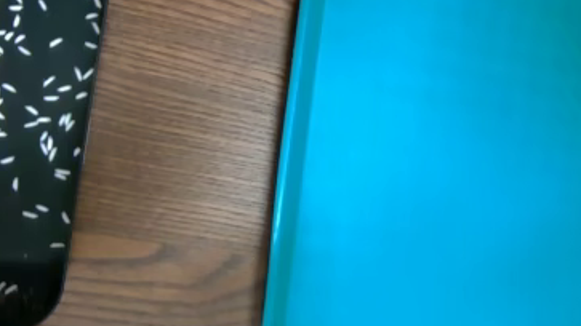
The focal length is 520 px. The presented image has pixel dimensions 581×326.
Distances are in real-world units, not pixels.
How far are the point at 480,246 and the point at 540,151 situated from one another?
0.08 m

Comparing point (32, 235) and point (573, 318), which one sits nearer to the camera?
point (32, 235)

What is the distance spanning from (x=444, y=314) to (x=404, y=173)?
0.10m

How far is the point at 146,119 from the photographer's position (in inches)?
11.60

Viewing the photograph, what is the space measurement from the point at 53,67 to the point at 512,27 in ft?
0.89

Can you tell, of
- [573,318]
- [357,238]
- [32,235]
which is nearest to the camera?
[32,235]

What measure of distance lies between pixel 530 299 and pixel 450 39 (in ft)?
0.60

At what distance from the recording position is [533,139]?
33.3 centimetres

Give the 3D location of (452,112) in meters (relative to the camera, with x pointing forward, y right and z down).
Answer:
(0.323, 0.103, -0.032)

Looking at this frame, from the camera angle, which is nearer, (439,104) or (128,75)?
(128,75)

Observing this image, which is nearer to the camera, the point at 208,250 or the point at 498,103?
the point at 208,250

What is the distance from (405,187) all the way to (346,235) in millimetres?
48

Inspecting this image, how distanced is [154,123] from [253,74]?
61mm

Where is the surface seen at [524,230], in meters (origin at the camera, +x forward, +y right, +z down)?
(0.330, 0.157, 0.045)

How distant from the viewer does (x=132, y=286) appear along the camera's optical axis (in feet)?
0.95

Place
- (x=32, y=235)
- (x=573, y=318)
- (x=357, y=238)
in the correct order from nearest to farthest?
(x=32, y=235) < (x=357, y=238) < (x=573, y=318)

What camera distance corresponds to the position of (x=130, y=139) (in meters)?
0.29

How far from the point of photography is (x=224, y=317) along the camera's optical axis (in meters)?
0.30

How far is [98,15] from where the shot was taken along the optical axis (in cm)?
29.1

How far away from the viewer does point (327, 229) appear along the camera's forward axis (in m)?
0.31

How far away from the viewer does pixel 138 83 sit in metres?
0.29

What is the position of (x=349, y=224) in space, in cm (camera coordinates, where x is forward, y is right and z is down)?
(31.0, 3.6, 3.7)

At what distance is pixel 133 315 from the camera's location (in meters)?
0.29
